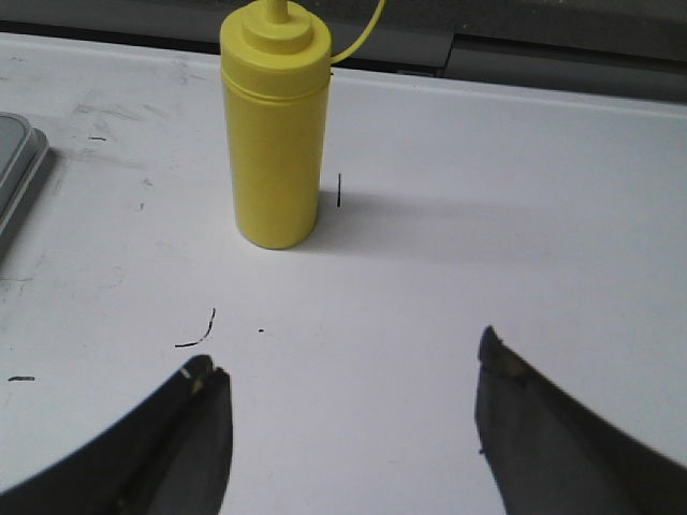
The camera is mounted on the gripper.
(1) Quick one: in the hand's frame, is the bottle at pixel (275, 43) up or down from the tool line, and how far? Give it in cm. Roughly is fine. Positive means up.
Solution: 7
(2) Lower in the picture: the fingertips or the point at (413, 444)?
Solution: the point at (413, 444)
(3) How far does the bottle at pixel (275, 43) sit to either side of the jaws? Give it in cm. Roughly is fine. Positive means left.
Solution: 4
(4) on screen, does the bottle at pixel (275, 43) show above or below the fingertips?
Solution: above
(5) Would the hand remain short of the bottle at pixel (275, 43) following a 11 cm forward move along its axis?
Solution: yes
